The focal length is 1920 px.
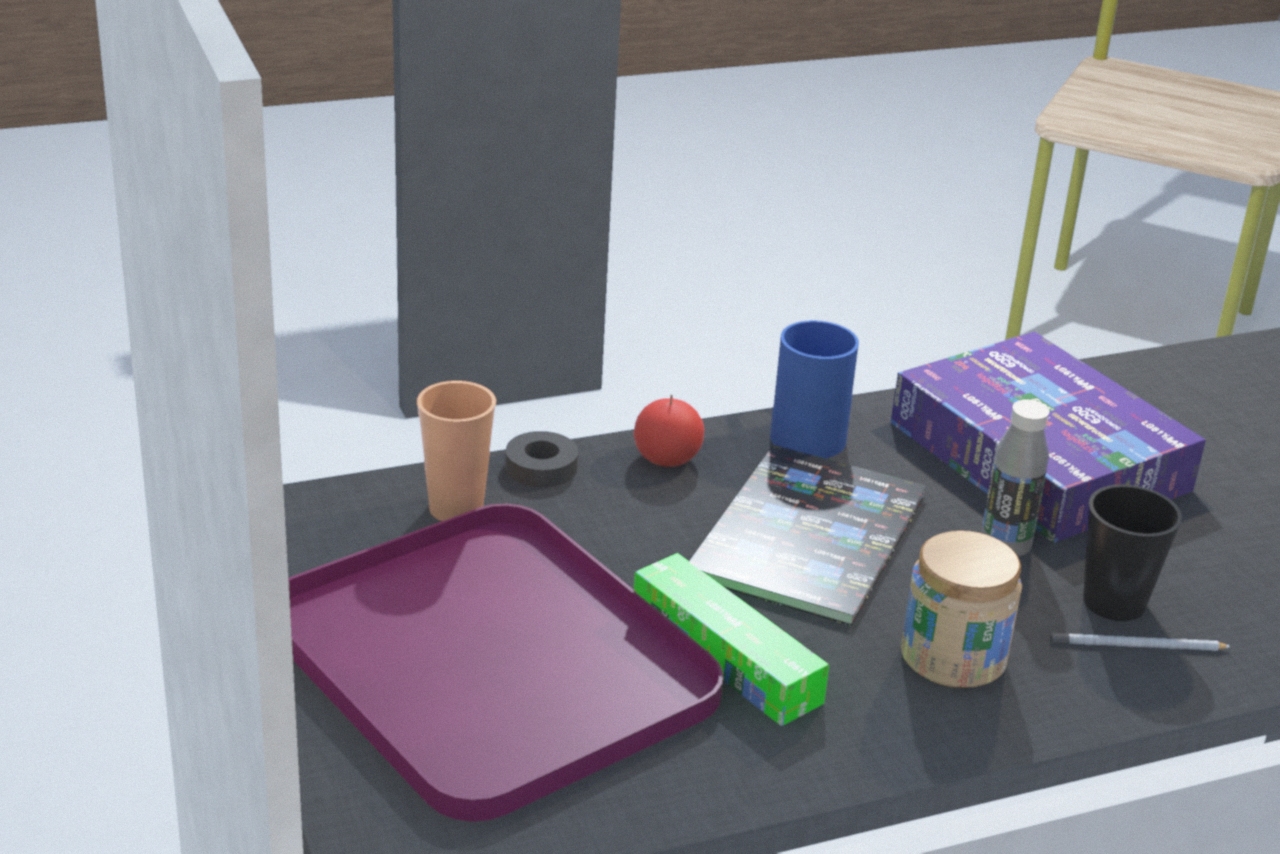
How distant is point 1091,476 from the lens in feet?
5.513

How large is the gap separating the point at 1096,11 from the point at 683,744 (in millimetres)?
4143

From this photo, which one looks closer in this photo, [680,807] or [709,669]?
[680,807]

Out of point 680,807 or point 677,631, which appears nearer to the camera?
point 680,807

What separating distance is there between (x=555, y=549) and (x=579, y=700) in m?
0.200

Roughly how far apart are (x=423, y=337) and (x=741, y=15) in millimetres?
1871

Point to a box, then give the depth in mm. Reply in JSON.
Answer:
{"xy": [1077, 430], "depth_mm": 1746}

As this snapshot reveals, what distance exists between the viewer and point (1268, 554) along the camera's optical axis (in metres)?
1.693

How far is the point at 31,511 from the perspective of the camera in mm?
3048

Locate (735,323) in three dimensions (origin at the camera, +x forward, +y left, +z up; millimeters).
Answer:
(3705, -185, 200)

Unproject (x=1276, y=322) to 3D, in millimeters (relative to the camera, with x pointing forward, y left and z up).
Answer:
(3828, -1272, 209)

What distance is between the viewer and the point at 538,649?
1.520m

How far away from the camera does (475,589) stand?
1583mm

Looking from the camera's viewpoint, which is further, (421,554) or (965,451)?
(965,451)

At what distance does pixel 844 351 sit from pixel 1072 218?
7.412ft

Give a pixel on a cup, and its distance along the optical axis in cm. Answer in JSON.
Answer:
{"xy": [456, 445], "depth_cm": 161.7}

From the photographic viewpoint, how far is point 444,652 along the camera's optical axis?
1511 millimetres

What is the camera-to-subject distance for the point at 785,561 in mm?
1625

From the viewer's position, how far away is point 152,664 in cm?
274.2
